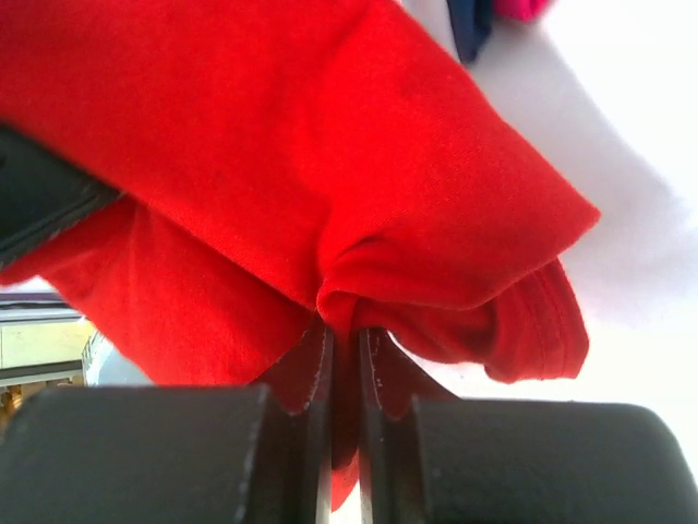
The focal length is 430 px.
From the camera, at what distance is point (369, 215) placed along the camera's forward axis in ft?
0.403

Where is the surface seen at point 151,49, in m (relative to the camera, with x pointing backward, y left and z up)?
(-0.120, 0.057, 0.060)

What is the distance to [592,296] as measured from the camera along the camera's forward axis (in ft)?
0.543

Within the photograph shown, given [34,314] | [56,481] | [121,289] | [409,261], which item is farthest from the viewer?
[34,314]

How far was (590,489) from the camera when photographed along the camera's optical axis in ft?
0.093

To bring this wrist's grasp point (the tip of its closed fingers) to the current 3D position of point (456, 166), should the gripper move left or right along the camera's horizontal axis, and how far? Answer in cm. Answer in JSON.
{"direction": "right", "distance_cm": 3.1}

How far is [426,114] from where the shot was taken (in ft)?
0.400

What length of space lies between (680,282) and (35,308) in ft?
2.294

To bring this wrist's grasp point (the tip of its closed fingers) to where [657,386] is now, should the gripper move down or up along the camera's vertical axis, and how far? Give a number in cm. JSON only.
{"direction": "down", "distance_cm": 2.7}

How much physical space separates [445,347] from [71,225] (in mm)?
120

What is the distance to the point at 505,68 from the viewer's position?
0.191 m

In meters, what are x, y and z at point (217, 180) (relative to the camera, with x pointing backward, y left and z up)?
(-0.130, 0.041, 0.025)

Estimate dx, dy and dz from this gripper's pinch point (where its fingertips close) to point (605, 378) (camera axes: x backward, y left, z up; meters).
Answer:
(-0.013, -0.099, -0.027)

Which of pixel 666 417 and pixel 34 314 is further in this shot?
pixel 34 314

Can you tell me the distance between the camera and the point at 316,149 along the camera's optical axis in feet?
0.433

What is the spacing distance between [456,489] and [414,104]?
0.369 ft

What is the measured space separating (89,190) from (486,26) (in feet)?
0.569

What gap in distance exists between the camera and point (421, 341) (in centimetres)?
13.3

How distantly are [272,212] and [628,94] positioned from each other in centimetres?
13.8

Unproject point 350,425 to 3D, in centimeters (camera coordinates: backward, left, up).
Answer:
(-9.8, 0.0, -3.8)

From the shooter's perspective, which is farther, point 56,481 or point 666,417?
point 666,417

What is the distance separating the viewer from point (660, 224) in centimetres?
15.1

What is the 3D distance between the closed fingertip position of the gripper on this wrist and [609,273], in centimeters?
10.1

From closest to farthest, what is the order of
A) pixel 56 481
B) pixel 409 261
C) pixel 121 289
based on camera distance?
pixel 56 481
pixel 409 261
pixel 121 289

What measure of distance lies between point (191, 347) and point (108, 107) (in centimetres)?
7.6

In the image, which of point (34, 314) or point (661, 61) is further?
point (34, 314)

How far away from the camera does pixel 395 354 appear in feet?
0.321
